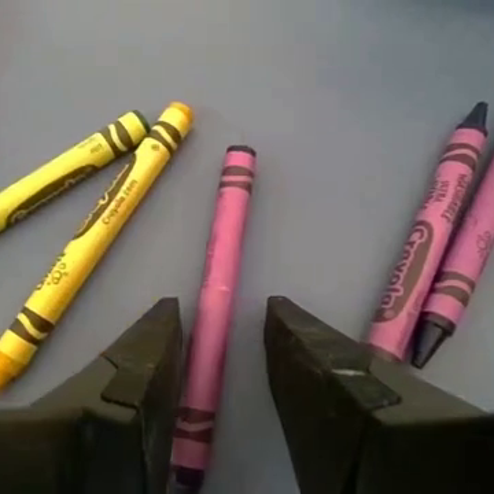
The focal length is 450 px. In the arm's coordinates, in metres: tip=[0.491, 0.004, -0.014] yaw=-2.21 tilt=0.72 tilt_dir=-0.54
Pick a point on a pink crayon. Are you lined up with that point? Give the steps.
Pink crayon: pixel (213, 287)
Going straight down, the gripper lands at: (224, 321)
Gap right in the image ≈ -0.002 m
Gap up in the image ≈ 0.006 m
Image right, in the arm's axes = (cos(yaw), sin(yaw)) = (cos(-2.21), sin(-2.21)) = (-0.597, -0.803)
Image up, in the arm's axes = (-sin(yaw), cos(yaw)) = (0.803, -0.597)
Move = gap right × image right + gap up × image up = -0.002 × (-0.597, -0.803) + 0.006 × (0.803, -0.597) = (0.006, -0.002) m
Target = tip + move = (0.491, 0.004) + (0.006, -0.002) = (0.497, 0.002) m
Length of the move = √(0.006² + (-0.002)²) = 0.006 m
Lined up (within 0.02 m)? 0.006 < 0.02, so yes
